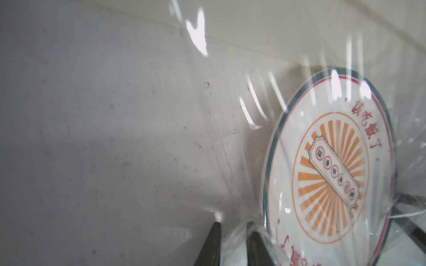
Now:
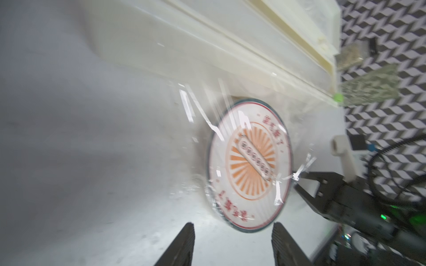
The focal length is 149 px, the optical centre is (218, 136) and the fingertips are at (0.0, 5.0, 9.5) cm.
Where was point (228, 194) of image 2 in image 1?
[294, 240]
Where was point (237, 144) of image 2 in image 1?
[310, 153]
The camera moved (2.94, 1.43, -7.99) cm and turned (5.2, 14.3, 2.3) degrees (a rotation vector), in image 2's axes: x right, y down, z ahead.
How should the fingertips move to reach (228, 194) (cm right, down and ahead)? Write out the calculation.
Match in image 1: (294, 240)
Lens distortion: small
With the camera's turn undone = (294, 240) rotated by (-5.2, -14.3, -2.3) degrees = (259, 248)
Shift in y = 248 - 194 = 54 px
Pixels from centre = 248 - 136 = 112 px
Depth = (focal length * move down - pixels from centre * move ahead) / shift = (149 * 1.43 - 112 * (-7.99)) / 54 = (213.07 - (-894.88)) / 54 = 1107.95 / 54 = 20.5 cm
Right of the camera ~ 1.3 cm
Down from the camera ~ 7.4 cm
Offset = (right, down, depth) - fingertips = (1.3, 7.4, 20.5) - (0.0, 5.0, 9.5) = (1.3, 2.4, 11.0) cm
Between the fingers? no
